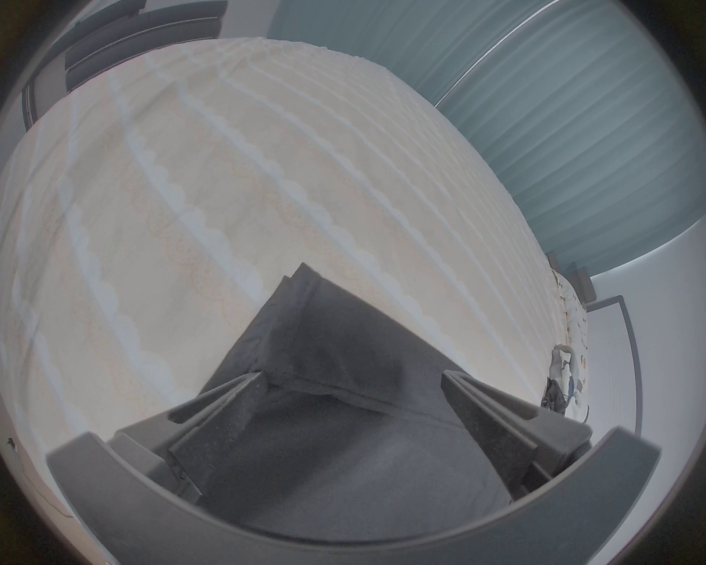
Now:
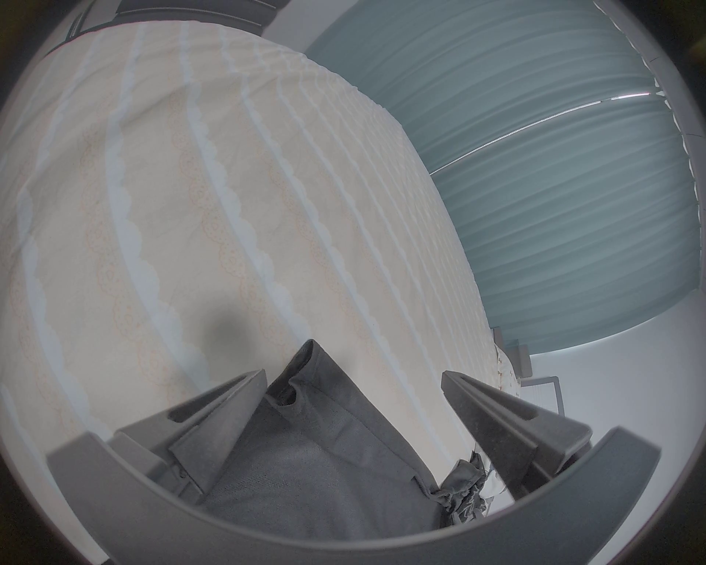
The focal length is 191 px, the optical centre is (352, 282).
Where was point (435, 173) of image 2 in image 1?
[440, 103]
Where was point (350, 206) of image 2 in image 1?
[347, 126]
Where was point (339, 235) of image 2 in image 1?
[341, 145]
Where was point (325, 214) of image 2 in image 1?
[323, 132]
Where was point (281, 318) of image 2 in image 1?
[297, 203]
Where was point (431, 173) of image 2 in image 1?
[436, 105]
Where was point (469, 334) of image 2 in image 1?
[519, 249]
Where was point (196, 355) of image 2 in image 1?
[219, 236]
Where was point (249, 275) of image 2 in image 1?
[261, 176]
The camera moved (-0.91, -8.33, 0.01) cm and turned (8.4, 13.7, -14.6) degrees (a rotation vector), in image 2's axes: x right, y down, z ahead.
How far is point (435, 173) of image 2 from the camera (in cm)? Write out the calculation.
Match in image 1: (440, 103)
Lens distortion: too large to triangulate
Depth by eye ≈ 112.5 cm
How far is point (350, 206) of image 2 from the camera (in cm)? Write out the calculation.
Match in image 1: (347, 126)
Lens distortion: too large to triangulate
Depth by eye ≈ 24.8 cm
